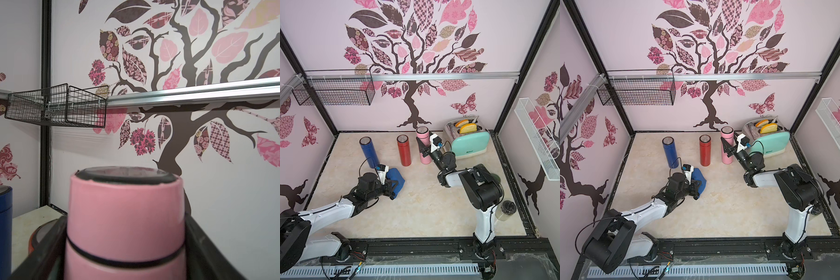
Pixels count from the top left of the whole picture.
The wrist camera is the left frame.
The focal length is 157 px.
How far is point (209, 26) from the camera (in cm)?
38.5
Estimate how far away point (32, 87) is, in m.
0.672
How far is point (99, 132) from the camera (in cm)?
58.6
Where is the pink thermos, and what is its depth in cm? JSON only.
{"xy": [125, 217], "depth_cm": 6.4}
